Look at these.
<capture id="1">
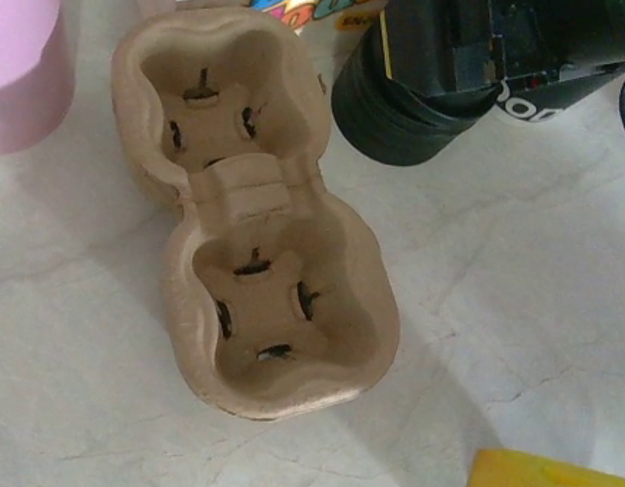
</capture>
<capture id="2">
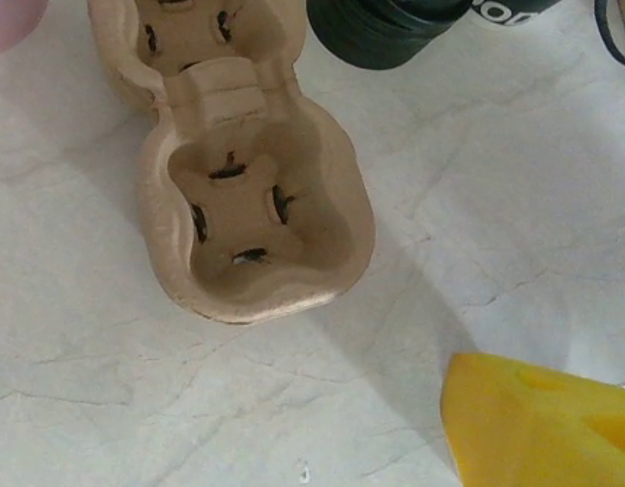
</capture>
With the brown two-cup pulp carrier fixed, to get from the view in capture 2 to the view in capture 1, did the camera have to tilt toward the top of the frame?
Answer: yes
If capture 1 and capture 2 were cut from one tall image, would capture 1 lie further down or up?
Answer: up
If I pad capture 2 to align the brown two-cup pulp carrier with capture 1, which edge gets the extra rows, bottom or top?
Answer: top
